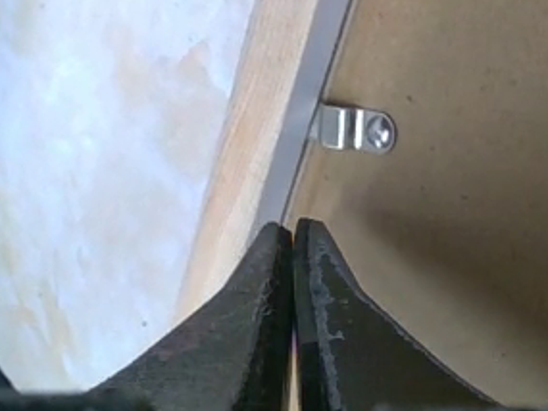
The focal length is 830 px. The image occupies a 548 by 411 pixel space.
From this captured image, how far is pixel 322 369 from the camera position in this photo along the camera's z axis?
0.086m

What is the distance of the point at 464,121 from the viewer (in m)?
0.133

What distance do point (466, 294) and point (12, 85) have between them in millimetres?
186

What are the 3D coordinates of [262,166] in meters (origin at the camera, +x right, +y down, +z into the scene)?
(-0.002, -0.008, 0.160)

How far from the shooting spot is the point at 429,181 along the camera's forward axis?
0.460 feet

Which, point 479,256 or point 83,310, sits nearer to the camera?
point 479,256

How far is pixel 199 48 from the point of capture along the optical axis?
0.197 metres

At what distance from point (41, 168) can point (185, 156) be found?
3.05 inches

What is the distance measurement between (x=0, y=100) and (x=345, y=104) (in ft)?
0.547

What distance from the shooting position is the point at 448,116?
0.135 meters

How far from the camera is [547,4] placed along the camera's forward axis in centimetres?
11.8

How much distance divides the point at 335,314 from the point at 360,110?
56 mm

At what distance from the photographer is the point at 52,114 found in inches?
10.09

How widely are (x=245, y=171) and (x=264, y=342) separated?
0.237 ft

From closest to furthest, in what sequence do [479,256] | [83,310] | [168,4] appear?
[479,256]
[168,4]
[83,310]

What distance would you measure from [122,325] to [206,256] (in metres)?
0.077

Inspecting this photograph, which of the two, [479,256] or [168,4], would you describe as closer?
[479,256]

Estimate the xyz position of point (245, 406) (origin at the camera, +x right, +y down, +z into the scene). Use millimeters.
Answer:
(-2, 18, 76)

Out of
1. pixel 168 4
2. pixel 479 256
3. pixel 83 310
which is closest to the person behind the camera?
pixel 479 256

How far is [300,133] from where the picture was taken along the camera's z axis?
15.6cm

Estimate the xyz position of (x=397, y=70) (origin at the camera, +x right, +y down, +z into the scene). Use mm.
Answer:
(21, -23, 141)

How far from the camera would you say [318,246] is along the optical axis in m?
0.128
